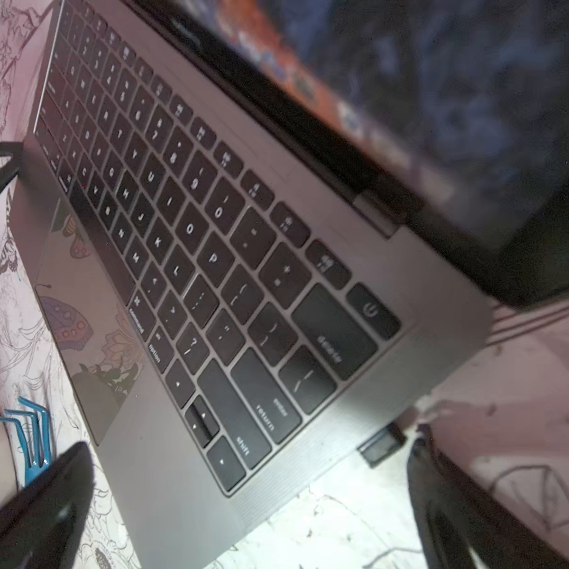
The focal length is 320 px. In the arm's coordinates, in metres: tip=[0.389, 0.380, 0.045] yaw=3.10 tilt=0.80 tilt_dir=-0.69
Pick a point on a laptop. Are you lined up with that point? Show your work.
Laptop: pixel (296, 174)
Going straight down, the gripper lands at: (292, 432)
Offset right in the image ≈ 0.003 m
Offset up in the image ≈ 0.083 m
Image right, in the arm's axes = (cos(yaw), sin(yaw)) = (cos(3.10), sin(3.10)) = (-0.999, 0.042)
Image up, in the arm's axes = (-sin(yaw), cos(yaw)) = (-0.042, -0.999)
Move = offset right × image right + offset up × image up = 0.003 × (-0.999, 0.042) + 0.083 × (-0.042, -0.999) = (-0.006, -0.083) m
New position = tip + move = (0.389, 0.380) + (-0.006, -0.083) = (0.383, 0.297) m
Distance to move = √((-0.006)² + (-0.083)²) = 0.083 m
Lined up (within 0.02 m)? 0.083 ≥ 0.02, so no
